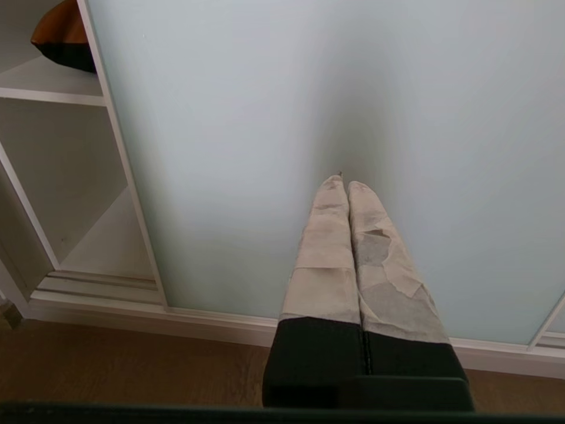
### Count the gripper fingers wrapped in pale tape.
Two

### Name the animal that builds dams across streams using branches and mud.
Beaver

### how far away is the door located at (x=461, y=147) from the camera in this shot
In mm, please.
542 millimeters

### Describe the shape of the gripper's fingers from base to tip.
Long and tapered

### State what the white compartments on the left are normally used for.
Storing things

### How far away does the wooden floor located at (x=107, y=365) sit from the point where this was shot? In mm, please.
866 millimeters

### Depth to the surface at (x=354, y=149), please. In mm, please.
572 millimeters

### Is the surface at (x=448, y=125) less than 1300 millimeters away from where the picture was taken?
yes

